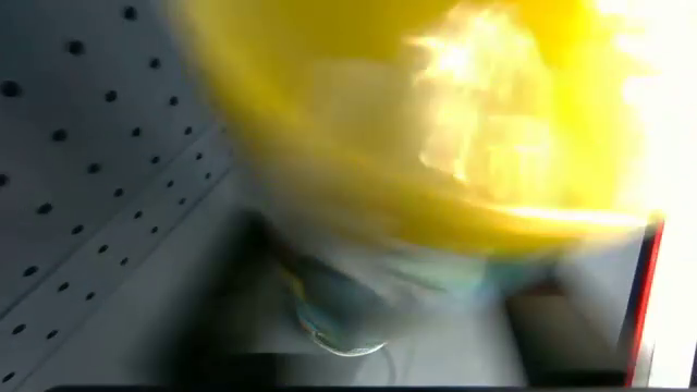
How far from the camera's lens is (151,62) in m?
0.174

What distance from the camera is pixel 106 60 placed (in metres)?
0.151

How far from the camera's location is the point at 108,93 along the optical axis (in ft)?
0.533

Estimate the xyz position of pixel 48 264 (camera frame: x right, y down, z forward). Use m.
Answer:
(-0.150, 0.030, 0.177)

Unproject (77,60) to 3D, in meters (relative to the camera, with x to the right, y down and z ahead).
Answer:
(-0.109, -0.058, 0.142)

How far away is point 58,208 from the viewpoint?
167 millimetres

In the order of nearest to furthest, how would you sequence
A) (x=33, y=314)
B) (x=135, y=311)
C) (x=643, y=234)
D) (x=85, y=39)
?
(x=85, y=39), (x=33, y=314), (x=135, y=311), (x=643, y=234)

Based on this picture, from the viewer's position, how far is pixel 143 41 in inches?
6.35

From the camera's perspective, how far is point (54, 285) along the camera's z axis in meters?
0.186

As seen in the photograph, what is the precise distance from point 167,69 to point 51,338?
6.47 inches

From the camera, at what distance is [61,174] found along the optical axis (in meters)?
0.160

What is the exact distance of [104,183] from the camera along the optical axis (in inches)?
7.16

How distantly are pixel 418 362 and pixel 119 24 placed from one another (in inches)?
9.05

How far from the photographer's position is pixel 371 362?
0.212 meters

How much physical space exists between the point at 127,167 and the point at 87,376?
12.2 centimetres

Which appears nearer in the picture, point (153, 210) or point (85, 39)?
point (85, 39)

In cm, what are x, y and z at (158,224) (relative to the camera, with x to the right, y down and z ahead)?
(-12.3, 1.4, 23.0)

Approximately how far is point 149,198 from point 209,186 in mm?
47

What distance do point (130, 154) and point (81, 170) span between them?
0.96 inches

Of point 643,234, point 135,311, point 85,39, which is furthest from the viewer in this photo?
point 643,234

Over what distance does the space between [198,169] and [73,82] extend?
0.319 ft

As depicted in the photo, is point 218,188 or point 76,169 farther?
point 218,188

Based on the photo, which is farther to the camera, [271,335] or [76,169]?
[271,335]
